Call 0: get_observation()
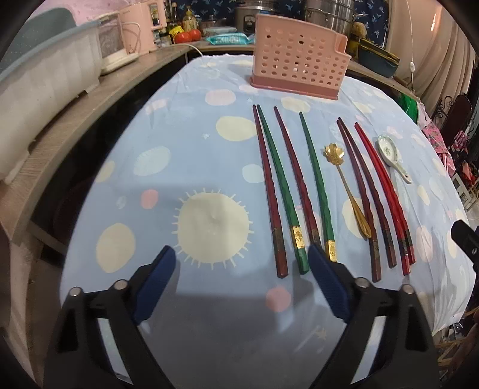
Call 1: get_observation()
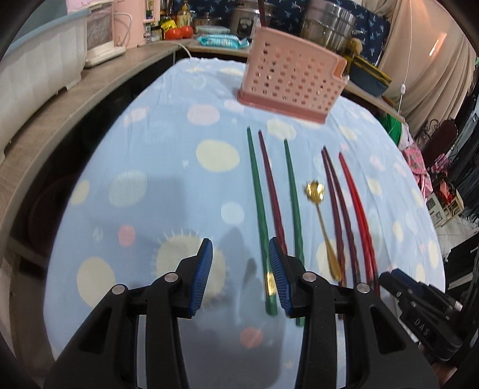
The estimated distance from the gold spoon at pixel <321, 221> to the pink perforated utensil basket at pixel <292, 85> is 227 mm.
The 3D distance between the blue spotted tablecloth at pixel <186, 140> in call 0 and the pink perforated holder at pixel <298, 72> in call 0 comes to 239 mm.
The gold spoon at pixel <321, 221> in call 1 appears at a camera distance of 196 mm.
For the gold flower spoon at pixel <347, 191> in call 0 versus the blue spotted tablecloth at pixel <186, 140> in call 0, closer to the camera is the gold flower spoon.
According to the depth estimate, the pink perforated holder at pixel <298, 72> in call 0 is 268 mm from the camera.
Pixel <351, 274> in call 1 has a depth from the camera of 163 mm.
